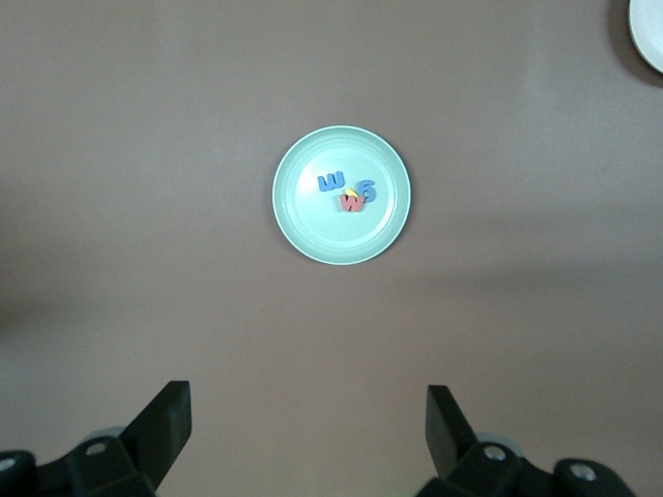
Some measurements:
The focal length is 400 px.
point x=101, y=215 range from camera: 63.8 cm
point x=37, y=22 depth: 59.9 cm
point x=203, y=340 depth (from camera): 65.8 cm
